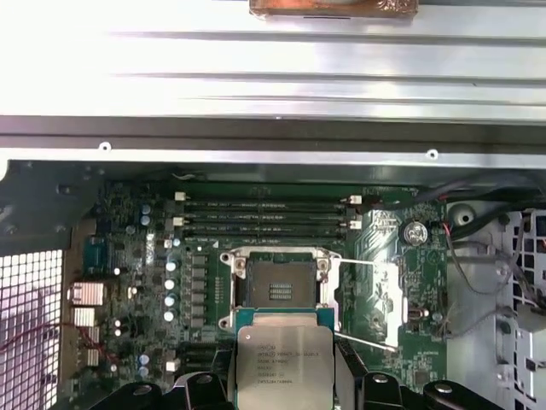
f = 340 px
- How far is the cpu at (283,369) from where the picture was taken? Give it in cm.
- approximately 14.2 cm
- How far is the surface at (184,55) from where the picture was taken? Give it in cm.
- approximately 31.3 cm
- How far is the surface at (133,209) from where the picture was taken? Give it in cm.
- approximately 28.8 cm
- How far is the surface at (491,262) from where the picture was taken? Give it in cm.
- approximately 30.5 cm
- How far is the surface at (254,48) from where the picture was taken? Give it in cm.
- approximately 31.5 cm
- How far is the surface at (303,149) from where the picture was taken? Give it in cm.
- approximately 14.2 cm
